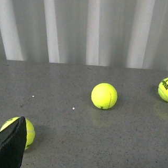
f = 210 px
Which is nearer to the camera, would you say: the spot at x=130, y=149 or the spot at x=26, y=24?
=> spot at x=130, y=149
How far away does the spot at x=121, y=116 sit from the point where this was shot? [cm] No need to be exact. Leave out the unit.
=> 53
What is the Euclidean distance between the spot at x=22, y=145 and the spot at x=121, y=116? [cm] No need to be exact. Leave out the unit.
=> 46
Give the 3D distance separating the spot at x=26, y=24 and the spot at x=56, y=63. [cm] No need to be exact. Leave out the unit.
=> 17
